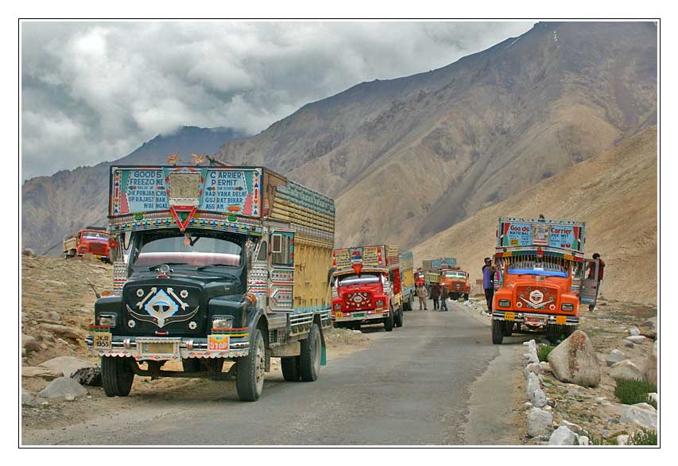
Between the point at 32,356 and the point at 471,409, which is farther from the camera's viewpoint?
the point at 32,356

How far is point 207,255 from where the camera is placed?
42.8 ft

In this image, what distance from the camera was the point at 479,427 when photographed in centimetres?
1077

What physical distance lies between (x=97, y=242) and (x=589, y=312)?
89.7 ft

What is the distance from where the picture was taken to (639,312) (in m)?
40.6

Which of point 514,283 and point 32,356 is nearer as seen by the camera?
point 32,356

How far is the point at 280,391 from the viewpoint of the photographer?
14.2 m

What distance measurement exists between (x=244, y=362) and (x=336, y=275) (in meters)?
20.6

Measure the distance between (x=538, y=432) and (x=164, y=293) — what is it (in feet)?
17.6

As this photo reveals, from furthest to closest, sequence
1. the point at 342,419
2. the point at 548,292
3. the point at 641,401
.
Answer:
the point at 548,292, the point at 641,401, the point at 342,419

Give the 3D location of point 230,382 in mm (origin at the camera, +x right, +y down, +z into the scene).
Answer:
(-1914, 2634, 15086)

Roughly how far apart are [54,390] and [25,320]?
7.67 metres

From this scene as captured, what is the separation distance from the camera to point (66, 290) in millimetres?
29109

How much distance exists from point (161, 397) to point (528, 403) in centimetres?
556

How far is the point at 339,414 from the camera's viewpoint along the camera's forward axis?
11.6 m

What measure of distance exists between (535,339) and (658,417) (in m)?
14.8

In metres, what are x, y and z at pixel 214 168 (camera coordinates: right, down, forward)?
(-1.92, -0.99, 13.17)

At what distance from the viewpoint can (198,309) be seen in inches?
470

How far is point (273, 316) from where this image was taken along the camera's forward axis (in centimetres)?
1380

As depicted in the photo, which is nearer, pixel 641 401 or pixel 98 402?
pixel 98 402

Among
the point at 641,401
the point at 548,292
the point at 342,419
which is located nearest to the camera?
the point at 342,419

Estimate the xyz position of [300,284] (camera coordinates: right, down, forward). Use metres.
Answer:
(-0.68, 0.92, 15.39)

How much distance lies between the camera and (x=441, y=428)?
34.7ft
